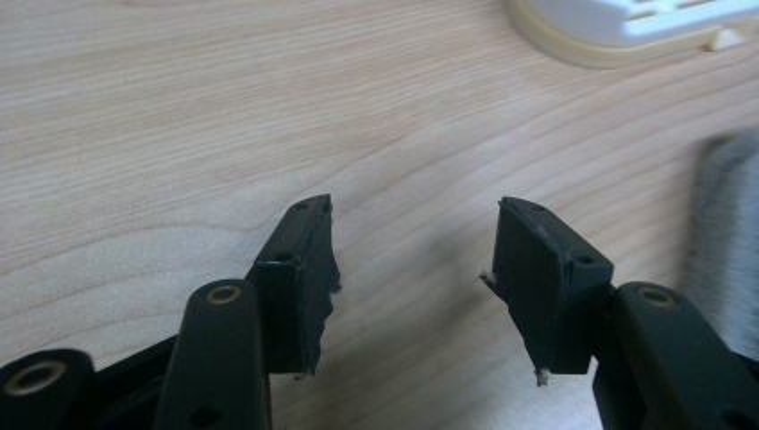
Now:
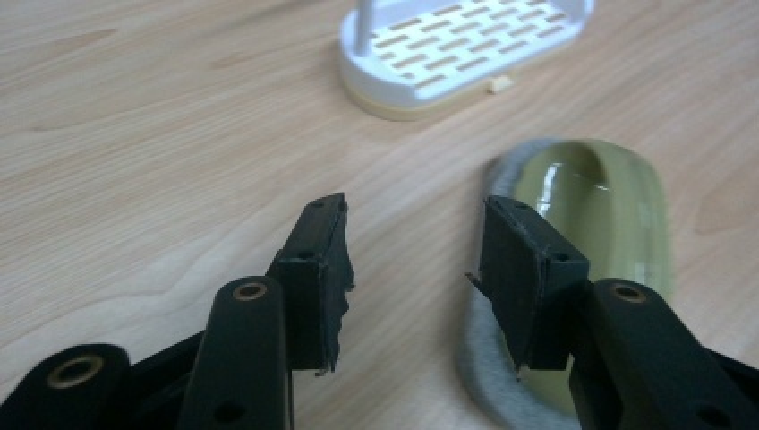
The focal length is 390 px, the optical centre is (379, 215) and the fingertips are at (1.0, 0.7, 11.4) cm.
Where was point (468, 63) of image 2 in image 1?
[691, 2]
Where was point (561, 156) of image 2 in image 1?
out of view
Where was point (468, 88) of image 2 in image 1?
[686, 35]
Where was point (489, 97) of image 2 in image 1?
[706, 55]
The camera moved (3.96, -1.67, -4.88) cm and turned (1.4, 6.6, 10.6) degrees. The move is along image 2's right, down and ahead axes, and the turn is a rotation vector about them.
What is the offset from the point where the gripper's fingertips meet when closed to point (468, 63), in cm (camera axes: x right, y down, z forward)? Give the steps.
Match in image 1: (691, 2)
Lens distortion: small
With the camera's turn undone = (691, 2) rotated by (-1.4, -6.6, -10.6) degrees = (582, -16)
Shift in x = 582 - 468 = 114 px
Pixels from centre = 582 - 379 = 203 px
Depth = (focal length * move right - pixels from centre * move ahead) / shift = (390 * 3.96 - 203 * (-4.88)) / 114 = (1544.4 - (-990.64)) / 114 = 2535.04 / 114 = 22.2 cm
Right of the camera = (x - centre x) * depth / focal length = (468 - 379) * 22.2 / 390 = 5.1 cm
Down from the camera = (y - centre y) * depth / focal length = (63 - 215) * 22.2 / 390 = -8.7 cm
Offset = (right, down, depth) - fingertips = (5.1, -8.7, 22.2) - (1.0, 0.7, 11.4) = (4.1, -9.4, 10.8) cm
Between the fingers? no
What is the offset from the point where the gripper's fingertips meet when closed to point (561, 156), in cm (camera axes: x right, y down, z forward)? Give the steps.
Match in image 1: out of view, so can't triangulate
Depth: about 16.8 cm
Right of the camera = (x - centre x) * depth / focal length = (561 - 379) * 16.8 / 390 = 7.8 cm
Down from the camera = (y - centre y) * depth / focal length = (156 - 215) * 16.8 / 390 = -2.5 cm
Offset = (right, down, depth) - fingertips = (7.8, -2.5, 16.8) - (1.0, 0.7, 11.4) = (6.8, -3.2, 5.4) cm
Between the fingers? no
